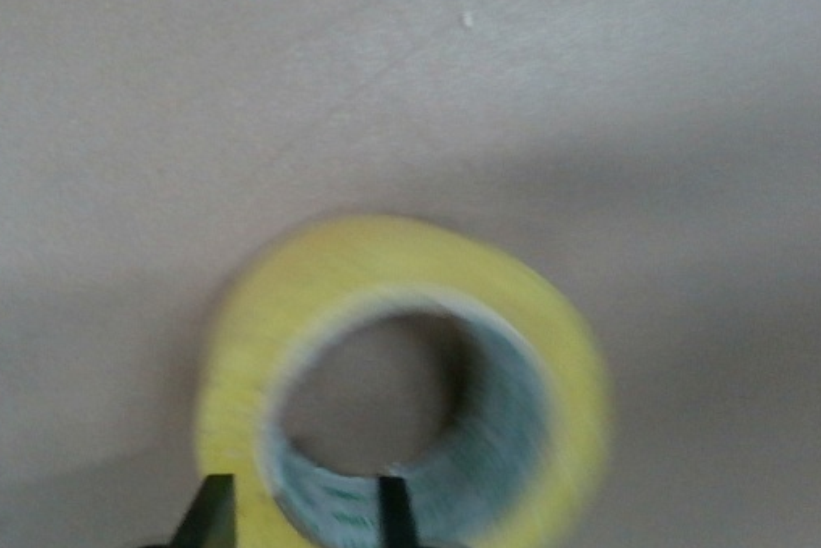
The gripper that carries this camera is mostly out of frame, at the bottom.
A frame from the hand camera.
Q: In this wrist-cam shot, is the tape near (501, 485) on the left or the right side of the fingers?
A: right
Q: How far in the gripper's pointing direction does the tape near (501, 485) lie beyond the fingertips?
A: 0.016 metres
